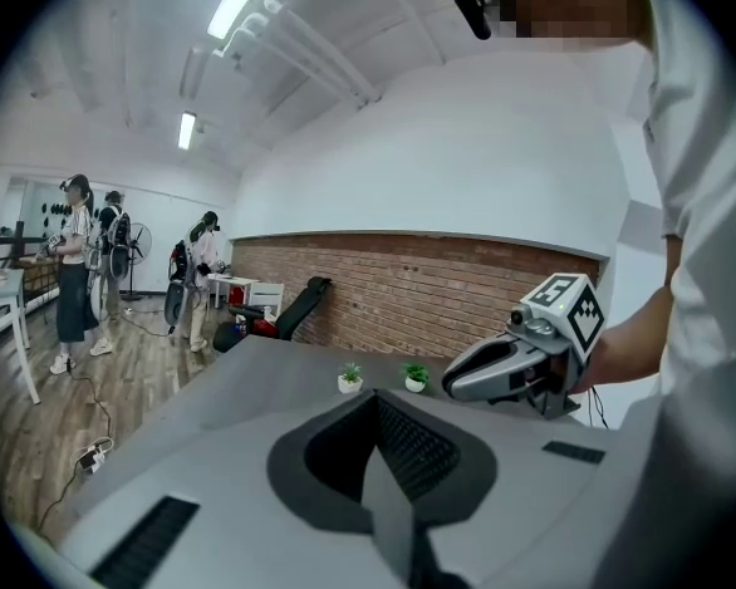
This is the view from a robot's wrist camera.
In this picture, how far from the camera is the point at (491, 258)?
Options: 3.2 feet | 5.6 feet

3.2 feet

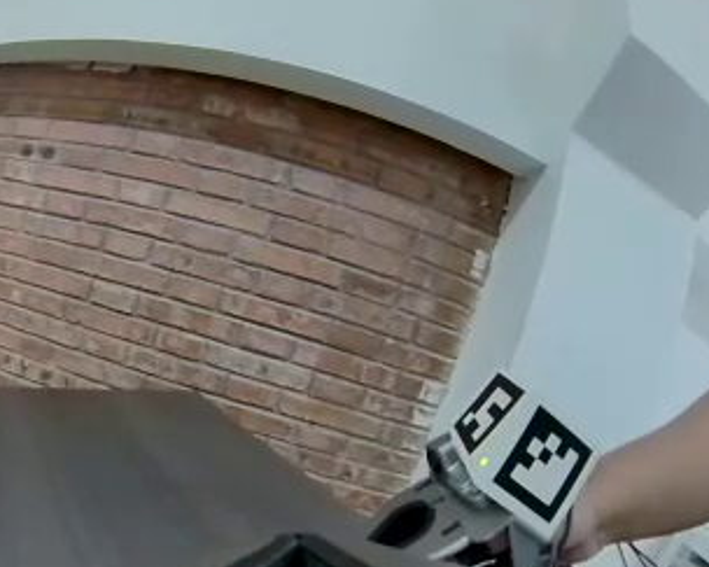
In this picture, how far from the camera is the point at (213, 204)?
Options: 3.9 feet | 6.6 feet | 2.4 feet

2.4 feet

